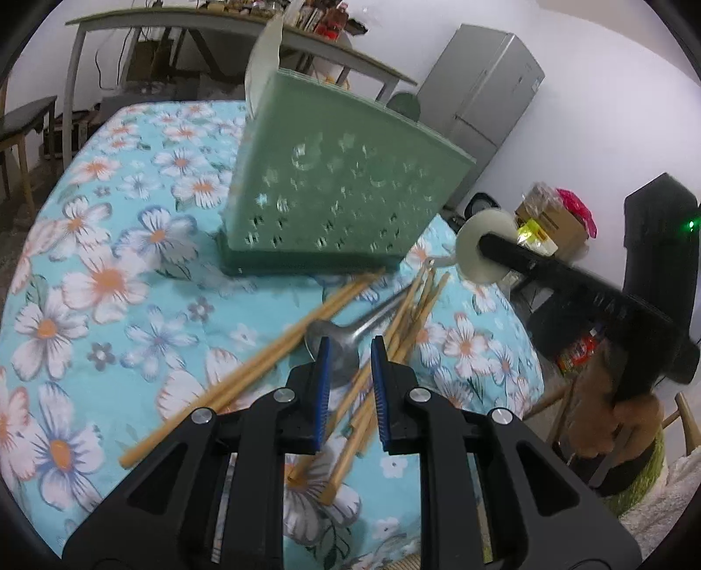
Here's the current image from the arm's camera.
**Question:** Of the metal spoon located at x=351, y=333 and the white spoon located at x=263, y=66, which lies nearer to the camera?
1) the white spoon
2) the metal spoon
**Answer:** 1

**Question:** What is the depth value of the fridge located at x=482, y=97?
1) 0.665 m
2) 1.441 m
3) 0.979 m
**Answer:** 2

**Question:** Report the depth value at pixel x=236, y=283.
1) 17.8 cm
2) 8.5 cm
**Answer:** 1

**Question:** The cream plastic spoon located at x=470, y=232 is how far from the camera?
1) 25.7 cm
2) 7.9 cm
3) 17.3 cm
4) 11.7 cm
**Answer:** 3

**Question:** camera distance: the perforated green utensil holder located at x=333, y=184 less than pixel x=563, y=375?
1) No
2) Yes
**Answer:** 2

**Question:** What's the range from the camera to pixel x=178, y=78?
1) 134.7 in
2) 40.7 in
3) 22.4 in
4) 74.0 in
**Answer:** 2

